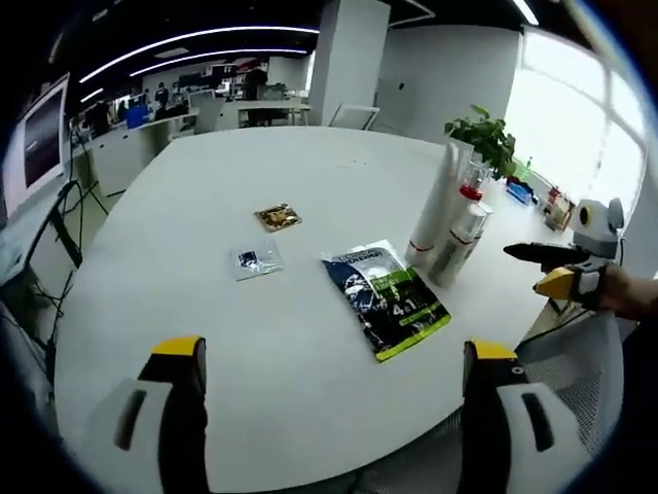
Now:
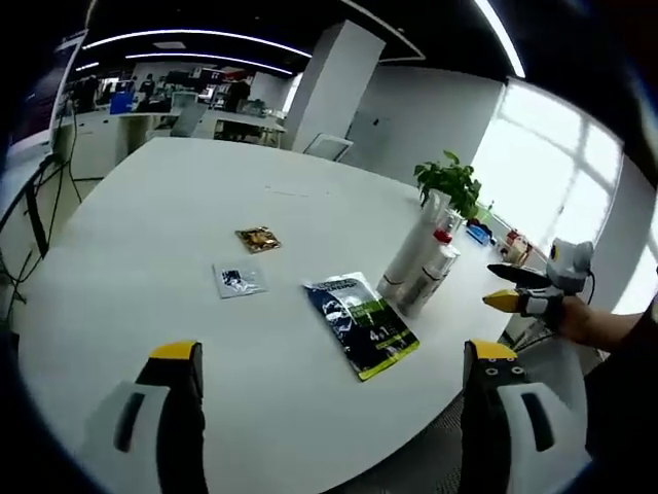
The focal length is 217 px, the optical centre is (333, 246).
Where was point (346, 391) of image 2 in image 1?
[365, 373]
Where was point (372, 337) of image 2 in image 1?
[396, 311]
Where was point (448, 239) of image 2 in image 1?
[478, 196]
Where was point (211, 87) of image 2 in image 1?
[227, 81]
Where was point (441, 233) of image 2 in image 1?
[469, 189]
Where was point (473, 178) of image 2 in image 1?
[506, 132]
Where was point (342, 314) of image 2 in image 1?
[364, 287]
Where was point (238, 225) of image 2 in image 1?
[256, 207]
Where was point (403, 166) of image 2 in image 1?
[433, 126]
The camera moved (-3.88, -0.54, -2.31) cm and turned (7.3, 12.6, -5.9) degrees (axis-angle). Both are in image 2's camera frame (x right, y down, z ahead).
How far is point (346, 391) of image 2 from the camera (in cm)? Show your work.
Same point in image 1: (365, 373)
Lens distortion: too large to triangulate
Estimated depth: about 19.0 cm
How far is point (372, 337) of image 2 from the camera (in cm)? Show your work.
Same point in image 1: (396, 311)
Lens distortion: small
Without the rotation = (396, 311) rotated by (-7.3, -12.6, 5.9) degrees = (340, 343)
Shift in x = 340 - 372 = -32 px
Pixels from centre = 340 - 333 = 7 px
Depth = (focal length * move right - pixels from centre * move ahead) / shift = (217 * (-3.88) - 7 * (-2.31)) / (-32) = (-841.96 - (-16.17)) / (-32) = -825.79 / (-32) = 25.8 cm
